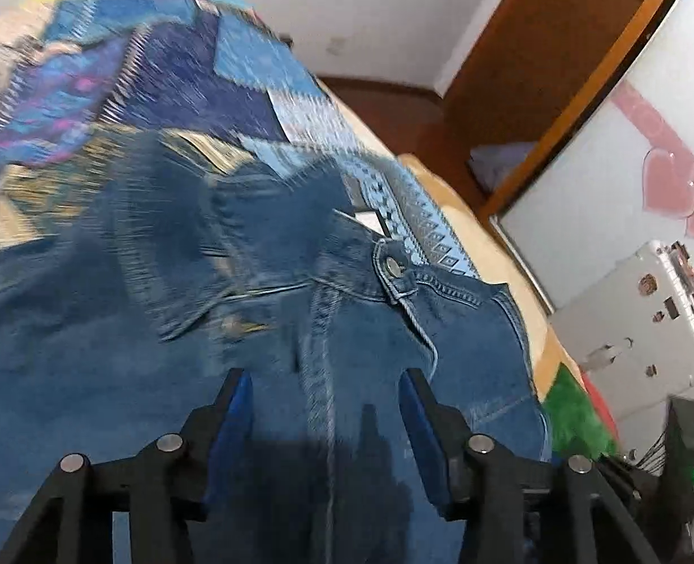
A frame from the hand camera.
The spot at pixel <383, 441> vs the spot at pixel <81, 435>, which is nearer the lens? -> Pretty sure it's the spot at pixel <81, 435>.
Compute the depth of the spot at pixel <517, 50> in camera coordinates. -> Maybe 138.3 centimetres.
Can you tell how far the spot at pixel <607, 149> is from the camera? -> 80.0 centimetres or so.
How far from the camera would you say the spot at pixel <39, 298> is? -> Maybe 11.7 centimetres.
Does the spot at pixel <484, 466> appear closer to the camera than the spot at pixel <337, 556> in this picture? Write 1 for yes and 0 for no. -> 1
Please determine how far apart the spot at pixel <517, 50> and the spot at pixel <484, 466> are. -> About 204.3 centimetres, straight-line.
